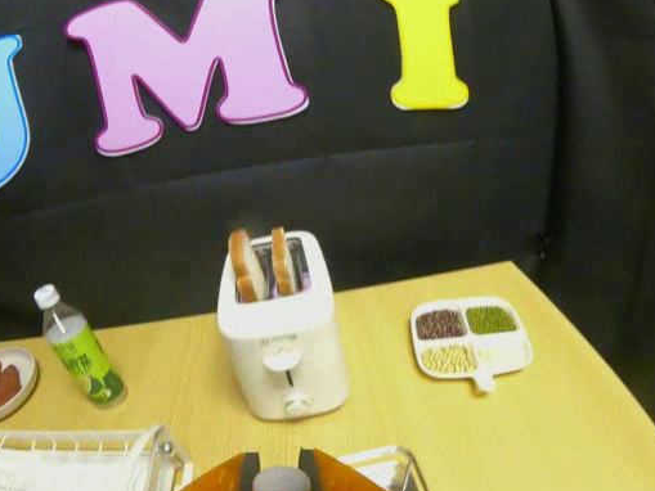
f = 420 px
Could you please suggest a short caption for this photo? A robot's view of a breakfast-style table with bread in a white toaster.
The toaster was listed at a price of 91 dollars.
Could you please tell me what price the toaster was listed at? The toaster was listed at 91 dollars.
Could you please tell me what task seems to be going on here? The gripper seems to be working at a table set with food items, possibly to handle the bread in the toaster.
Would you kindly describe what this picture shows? A wooden table in front of a black cloth backdrop with colourful letters holds a white toaster with two slices of bread, a bottle with a green label, a divided white dish of beans or grains, a plate at the left edge and a white wire rack, with orange and black gripper parts at the bottom.
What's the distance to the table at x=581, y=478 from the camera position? ~0.304 metres
